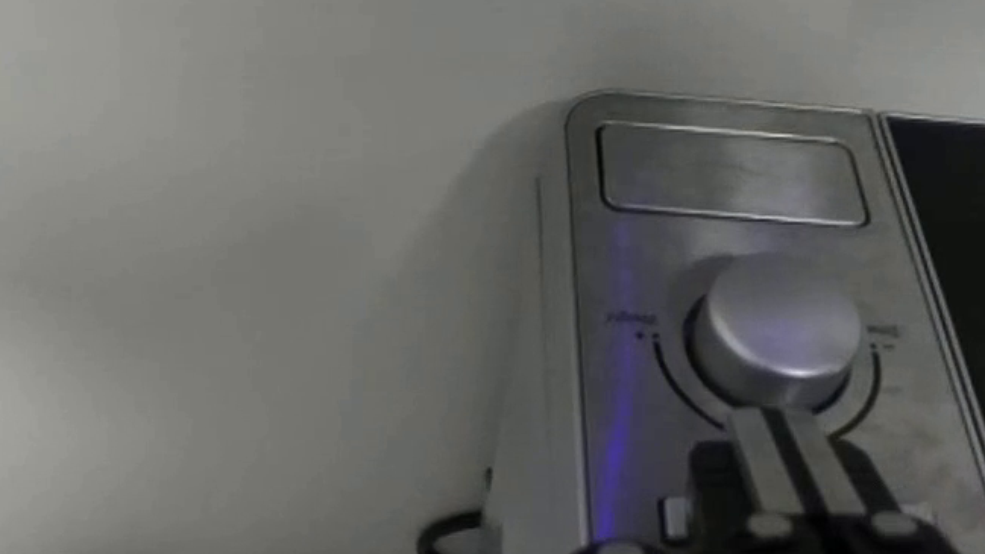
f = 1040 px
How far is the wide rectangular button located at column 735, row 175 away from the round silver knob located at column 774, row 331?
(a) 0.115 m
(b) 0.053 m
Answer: (b)
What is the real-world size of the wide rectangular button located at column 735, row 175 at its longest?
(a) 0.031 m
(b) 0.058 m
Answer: (b)
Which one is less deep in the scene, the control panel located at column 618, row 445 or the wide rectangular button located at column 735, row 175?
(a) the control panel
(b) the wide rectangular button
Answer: (a)
